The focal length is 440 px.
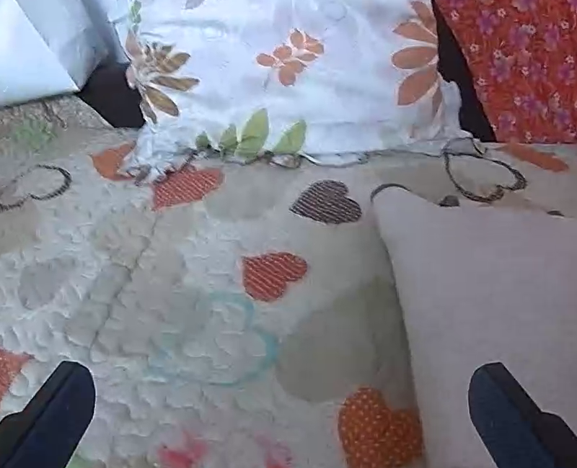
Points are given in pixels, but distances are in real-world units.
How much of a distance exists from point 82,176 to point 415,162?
1.351 feet

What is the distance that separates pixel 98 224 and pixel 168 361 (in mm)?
204

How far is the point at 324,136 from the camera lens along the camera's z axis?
0.521 m

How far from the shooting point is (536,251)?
0.291m

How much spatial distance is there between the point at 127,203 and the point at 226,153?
0.142 m

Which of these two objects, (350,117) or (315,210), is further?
(350,117)

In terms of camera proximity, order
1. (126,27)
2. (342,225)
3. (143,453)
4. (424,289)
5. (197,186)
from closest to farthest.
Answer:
(143,453) → (424,289) → (342,225) → (197,186) → (126,27)

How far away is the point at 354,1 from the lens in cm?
47.8

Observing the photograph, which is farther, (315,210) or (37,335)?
(315,210)

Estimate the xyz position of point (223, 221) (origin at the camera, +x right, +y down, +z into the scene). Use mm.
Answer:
(-63, -12, 434)

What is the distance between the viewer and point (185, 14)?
0.526m

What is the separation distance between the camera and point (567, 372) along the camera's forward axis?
0.206 m

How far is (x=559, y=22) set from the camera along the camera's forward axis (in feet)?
1.678

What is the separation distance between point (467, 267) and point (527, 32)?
1.527 ft

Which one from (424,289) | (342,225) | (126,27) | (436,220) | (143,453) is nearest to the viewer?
(143,453)

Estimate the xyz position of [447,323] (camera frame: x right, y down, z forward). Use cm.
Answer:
(9.0, 5.1, 23.8)

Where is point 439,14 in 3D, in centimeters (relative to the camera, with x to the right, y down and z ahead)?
(21.2, -30.8, 54.2)

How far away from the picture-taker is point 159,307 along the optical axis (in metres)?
0.334

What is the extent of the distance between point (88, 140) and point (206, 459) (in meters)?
0.547

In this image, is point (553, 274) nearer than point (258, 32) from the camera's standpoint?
Yes

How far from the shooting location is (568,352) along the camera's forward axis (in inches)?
8.55

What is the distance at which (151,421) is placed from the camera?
240 mm

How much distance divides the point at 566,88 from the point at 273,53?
1.478ft
